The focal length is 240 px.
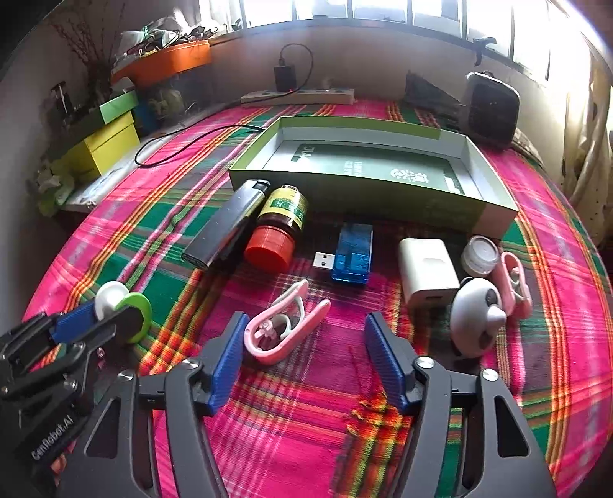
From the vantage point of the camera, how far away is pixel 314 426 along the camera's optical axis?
92 mm

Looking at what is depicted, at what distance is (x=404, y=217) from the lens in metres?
0.168

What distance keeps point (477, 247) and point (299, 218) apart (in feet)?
0.414

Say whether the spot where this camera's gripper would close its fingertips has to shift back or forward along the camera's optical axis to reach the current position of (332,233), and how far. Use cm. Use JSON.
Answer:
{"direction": "forward", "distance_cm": 4.1}

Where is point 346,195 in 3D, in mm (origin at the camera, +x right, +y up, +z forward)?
(30, 45, 165)

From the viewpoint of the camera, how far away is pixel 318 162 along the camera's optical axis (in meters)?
0.236

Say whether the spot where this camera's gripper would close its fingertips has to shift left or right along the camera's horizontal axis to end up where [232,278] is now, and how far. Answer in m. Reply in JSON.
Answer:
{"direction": "left", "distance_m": 0.049}

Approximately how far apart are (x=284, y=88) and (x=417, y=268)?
505 mm

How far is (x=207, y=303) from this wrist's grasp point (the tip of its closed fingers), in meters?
0.064

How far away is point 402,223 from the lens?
17.1 cm

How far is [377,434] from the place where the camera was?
0.280 feet

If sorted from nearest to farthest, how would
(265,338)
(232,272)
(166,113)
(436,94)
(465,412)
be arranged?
(465,412) → (265,338) → (232,272) → (436,94) → (166,113)

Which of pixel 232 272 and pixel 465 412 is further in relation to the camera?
pixel 232 272

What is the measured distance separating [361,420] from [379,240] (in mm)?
118

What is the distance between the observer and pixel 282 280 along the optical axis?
148mm

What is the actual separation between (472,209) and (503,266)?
5.0cm

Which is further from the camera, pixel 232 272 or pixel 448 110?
pixel 448 110

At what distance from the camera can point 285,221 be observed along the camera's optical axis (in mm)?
141

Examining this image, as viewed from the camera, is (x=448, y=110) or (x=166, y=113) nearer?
(x=448, y=110)

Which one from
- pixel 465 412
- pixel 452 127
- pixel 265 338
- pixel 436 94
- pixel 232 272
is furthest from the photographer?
pixel 436 94

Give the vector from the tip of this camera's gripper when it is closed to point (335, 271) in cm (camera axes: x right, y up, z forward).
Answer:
(1.7, 2.8, 0.7)

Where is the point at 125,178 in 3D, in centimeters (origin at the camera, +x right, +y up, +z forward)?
(-29.9, 13.1, 29.2)

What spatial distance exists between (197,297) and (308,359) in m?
0.082

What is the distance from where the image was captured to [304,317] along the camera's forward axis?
0.391 feet

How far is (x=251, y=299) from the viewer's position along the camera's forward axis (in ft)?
0.458

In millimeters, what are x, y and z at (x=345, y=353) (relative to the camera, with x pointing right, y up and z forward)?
(21, -50, 115)

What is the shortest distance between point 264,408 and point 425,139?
0.308m
